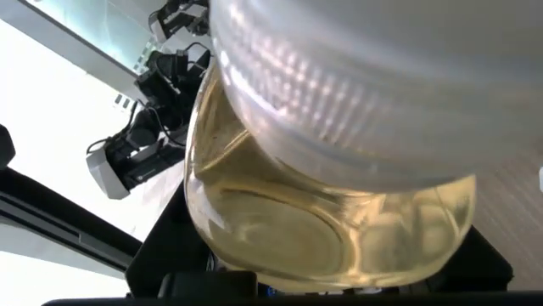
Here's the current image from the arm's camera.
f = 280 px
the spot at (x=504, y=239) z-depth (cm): 31.7
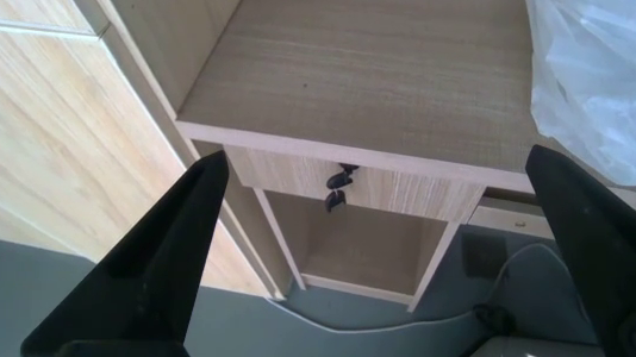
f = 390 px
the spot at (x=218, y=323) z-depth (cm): 96.7
